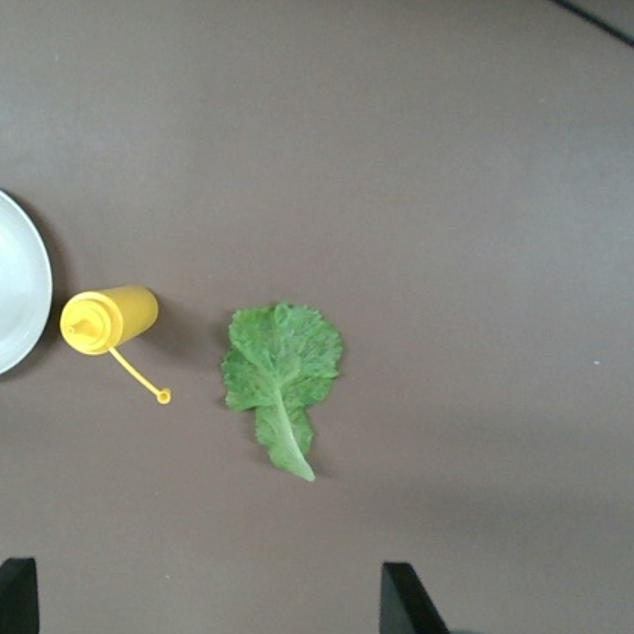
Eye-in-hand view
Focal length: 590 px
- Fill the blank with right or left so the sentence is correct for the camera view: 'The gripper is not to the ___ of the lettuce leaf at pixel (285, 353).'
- right
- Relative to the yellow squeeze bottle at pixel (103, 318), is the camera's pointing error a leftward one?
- no
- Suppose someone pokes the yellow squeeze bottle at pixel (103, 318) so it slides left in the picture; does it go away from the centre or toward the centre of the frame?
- away from the centre
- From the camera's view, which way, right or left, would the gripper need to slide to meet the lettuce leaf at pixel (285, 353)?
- right
